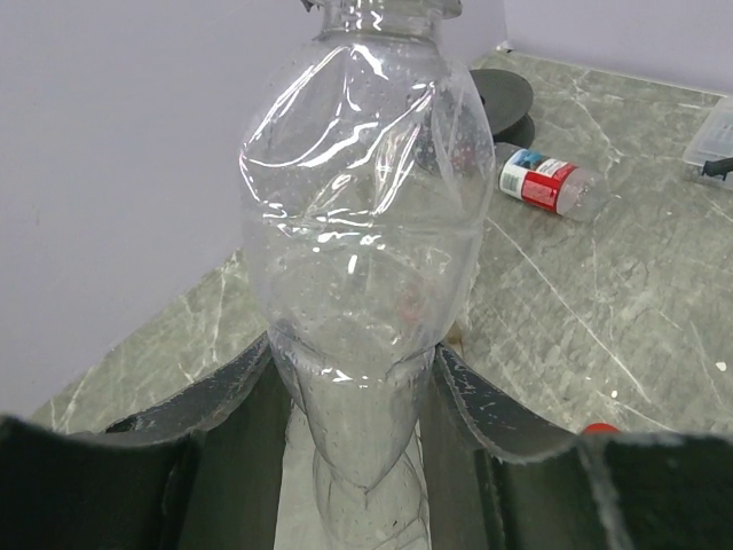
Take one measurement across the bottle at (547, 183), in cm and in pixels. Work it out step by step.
Real span ~ 6.6 cm
Edge pixels: (540, 206), (556, 159)
Span in pixels = sqrt((556 - 540)**2 + (206 - 159)**2) = 50 px
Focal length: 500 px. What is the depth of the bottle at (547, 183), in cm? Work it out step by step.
Distance = focal length * real span / span in pixels = 500 * 6.6 / 50 = 66.0 cm
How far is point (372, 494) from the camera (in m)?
0.108
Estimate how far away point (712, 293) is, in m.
0.538
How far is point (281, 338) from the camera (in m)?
0.097
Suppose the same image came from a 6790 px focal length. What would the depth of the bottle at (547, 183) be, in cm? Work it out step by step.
Distance = focal length * real span / span in pixels = 6790 * 6.6 / 50 = 896.3 cm
